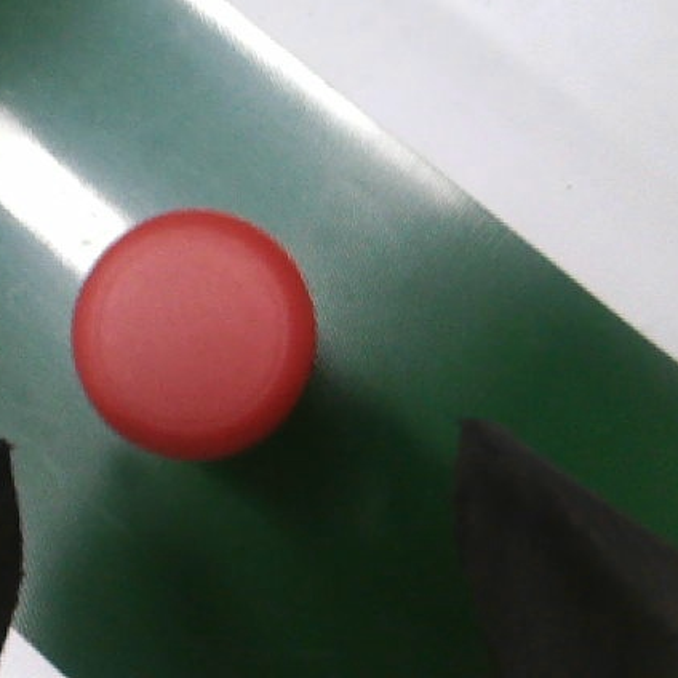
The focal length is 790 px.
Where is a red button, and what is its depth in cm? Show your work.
Location: (194, 330)
Endpoints: (139, 445), (249, 224)
Span in the image = √((249 − 139)² + (445 − 224)²) = 247 px
True span ≈ 3.7 cm
Depth = focal length × true span / span in the image = 790 × 3.7 / 247 = 11.8 cm
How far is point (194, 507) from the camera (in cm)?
18.8
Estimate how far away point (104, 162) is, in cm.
20.2
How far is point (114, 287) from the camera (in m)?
0.118
